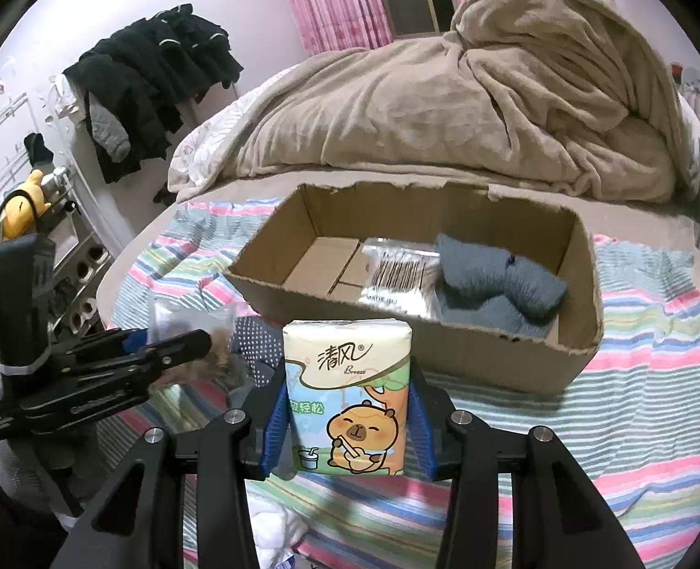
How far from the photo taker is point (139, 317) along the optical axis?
30.6cm

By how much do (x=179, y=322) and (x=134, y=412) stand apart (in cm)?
10.2

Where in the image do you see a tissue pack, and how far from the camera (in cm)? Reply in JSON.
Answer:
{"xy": [349, 393], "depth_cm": 9.3}

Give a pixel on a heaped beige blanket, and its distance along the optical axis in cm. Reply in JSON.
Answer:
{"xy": [443, 104], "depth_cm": 35.2}

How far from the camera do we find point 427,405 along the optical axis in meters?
0.083

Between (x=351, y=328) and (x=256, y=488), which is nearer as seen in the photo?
(x=351, y=328)

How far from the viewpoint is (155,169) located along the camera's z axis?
4.628 ft

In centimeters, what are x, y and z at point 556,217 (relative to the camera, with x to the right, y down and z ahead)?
(15.5, -5.1, 16.7)

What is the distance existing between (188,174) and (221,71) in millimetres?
1187

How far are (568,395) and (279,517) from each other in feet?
0.676

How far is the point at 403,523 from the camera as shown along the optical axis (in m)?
0.128

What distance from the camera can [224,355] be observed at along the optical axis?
0.617 ft

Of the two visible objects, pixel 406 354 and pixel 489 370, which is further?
pixel 489 370

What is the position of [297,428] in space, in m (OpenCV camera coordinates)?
(-0.019, 0.053, 0.094)

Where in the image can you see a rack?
[68,246]

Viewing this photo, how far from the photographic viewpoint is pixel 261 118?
55.5 cm

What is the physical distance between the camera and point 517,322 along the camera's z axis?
0.162 metres

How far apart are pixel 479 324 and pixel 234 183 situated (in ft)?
2.050

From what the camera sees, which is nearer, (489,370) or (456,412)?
(456,412)

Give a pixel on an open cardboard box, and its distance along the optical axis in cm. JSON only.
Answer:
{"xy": [489, 356], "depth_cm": 13.1}

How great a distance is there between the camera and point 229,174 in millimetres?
622
